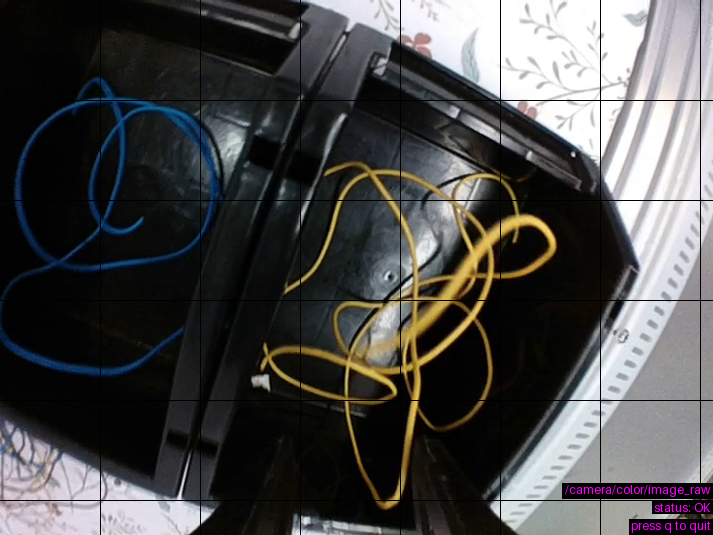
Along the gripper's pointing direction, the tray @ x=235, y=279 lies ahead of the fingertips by 16 mm.
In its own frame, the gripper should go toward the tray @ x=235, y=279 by 29 mm left and 45 mm up.
